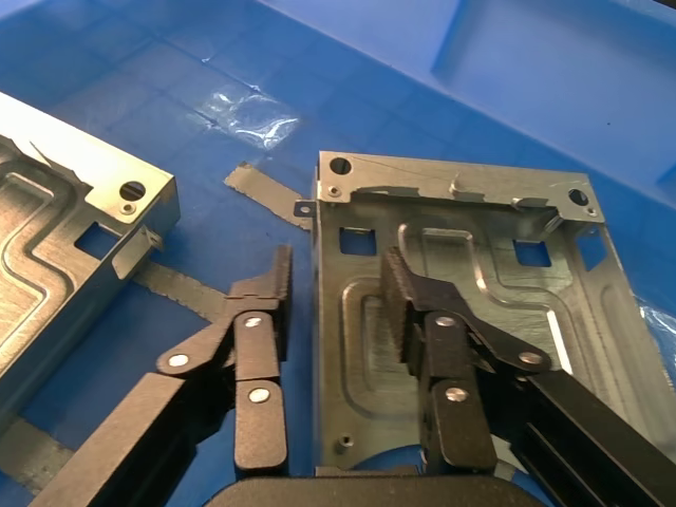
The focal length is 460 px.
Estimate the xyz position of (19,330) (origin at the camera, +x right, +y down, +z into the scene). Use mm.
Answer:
(-108, 26, 149)

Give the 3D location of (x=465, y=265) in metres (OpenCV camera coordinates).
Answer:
(0.047, 0.005, 0.174)

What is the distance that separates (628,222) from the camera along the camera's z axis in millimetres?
252

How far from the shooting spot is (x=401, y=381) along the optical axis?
0.486 feet

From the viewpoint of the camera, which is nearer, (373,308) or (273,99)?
(373,308)

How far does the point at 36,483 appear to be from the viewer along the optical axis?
0.12 m

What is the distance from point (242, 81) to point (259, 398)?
0.22 metres

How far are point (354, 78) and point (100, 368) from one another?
0.21m

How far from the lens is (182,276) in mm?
181

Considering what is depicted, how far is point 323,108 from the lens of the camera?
0.26 m

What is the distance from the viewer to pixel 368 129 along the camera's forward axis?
0.838ft

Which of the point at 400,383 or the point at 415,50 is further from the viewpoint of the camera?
the point at 415,50

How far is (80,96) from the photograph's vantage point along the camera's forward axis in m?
0.23

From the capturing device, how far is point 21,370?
143 millimetres

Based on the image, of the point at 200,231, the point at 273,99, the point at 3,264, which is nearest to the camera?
the point at 3,264

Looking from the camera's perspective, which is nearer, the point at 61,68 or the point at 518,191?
the point at 518,191

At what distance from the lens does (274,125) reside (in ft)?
0.80

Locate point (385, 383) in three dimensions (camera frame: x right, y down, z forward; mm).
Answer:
(15, 41, 146)

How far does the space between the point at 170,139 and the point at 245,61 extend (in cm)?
7.4

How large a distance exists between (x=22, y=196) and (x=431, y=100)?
0.716 feet

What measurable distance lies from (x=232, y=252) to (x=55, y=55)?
159 mm

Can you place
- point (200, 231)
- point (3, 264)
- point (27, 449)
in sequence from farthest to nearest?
point (200, 231), point (3, 264), point (27, 449)

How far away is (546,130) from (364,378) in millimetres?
202
